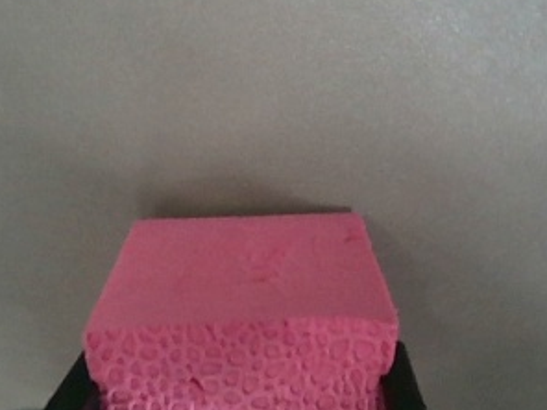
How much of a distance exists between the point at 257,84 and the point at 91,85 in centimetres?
4.2

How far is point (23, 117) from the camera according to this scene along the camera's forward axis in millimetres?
184

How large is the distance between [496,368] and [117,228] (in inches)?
4.54

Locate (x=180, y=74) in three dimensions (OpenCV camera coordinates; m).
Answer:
(-0.024, -0.033, 0.181)

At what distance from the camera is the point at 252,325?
0.438 ft

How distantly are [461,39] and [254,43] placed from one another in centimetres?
5.3

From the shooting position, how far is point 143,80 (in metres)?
0.182

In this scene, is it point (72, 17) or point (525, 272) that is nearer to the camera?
point (72, 17)

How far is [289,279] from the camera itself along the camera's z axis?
5.88 inches

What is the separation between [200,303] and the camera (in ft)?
0.460

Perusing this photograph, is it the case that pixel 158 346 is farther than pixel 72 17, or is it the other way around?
pixel 72 17

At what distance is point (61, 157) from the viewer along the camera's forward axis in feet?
0.616

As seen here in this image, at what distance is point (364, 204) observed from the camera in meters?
0.194

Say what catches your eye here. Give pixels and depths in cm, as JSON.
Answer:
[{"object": "red block", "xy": [241, 394], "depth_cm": 13.7}]

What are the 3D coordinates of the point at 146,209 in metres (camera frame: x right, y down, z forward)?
(-0.034, 0.001, 0.193)

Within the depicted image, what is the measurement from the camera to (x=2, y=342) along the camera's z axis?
8.06 inches

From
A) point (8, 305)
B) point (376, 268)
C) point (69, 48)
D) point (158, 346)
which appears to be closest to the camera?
point (158, 346)

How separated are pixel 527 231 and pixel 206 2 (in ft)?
0.351
